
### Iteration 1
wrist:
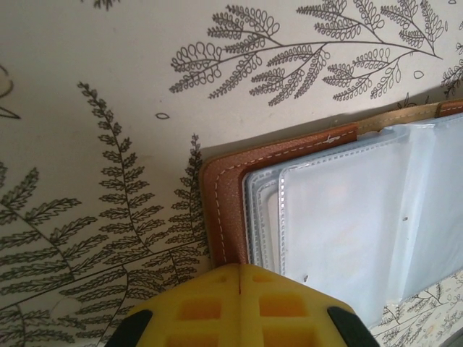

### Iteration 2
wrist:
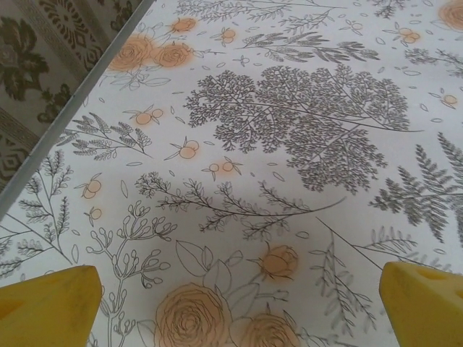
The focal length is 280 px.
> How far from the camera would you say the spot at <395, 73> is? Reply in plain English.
About 20.6 centimeters from the camera.
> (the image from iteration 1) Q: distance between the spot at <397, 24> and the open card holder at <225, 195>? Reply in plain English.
Just about 8.4 centimeters.
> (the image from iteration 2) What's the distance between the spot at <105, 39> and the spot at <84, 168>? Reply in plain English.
About 20.0 centimeters, straight-line.
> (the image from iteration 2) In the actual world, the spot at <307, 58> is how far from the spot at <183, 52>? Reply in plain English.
Approximately 10.3 centimeters.
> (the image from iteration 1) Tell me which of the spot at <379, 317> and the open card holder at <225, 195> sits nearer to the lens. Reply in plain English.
The closer one is the open card holder at <225, 195>.
